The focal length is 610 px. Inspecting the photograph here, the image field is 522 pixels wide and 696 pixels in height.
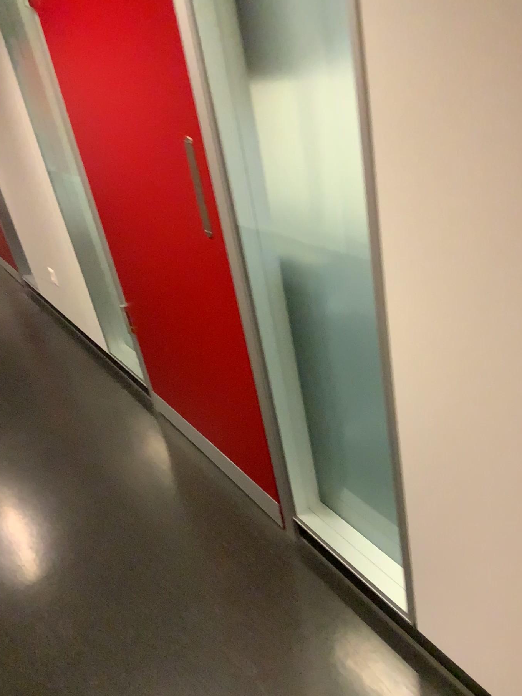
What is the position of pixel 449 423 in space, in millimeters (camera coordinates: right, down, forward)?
(303, 121, 987)

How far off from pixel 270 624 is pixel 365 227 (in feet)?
3.49

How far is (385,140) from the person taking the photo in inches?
33.7

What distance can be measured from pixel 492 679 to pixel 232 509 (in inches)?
36.9

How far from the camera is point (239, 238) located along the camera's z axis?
4.53 ft

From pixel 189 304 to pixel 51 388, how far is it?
56.3 inches

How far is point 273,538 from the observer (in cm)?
180

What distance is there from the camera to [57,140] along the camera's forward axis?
2.36m

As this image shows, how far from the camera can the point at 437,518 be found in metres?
1.12

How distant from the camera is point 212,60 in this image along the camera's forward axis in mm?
1210

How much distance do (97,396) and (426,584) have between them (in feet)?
6.13

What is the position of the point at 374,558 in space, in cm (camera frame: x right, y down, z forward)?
(28, 52, 151)

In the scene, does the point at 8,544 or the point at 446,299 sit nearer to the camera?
the point at 446,299

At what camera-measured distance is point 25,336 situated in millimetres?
3530

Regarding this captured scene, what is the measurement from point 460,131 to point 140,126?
39.5 inches

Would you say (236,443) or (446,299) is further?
(236,443)

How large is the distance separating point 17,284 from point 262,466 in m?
3.28

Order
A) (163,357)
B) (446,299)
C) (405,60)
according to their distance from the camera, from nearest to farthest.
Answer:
(405,60) < (446,299) < (163,357)

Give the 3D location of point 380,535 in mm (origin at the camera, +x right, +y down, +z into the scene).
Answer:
(299, 471, 1538)

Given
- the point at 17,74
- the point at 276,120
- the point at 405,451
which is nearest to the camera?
the point at 405,451

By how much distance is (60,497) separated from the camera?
7.05 feet

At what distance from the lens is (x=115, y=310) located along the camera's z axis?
2.66m

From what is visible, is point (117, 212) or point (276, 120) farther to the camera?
point (117, 212)
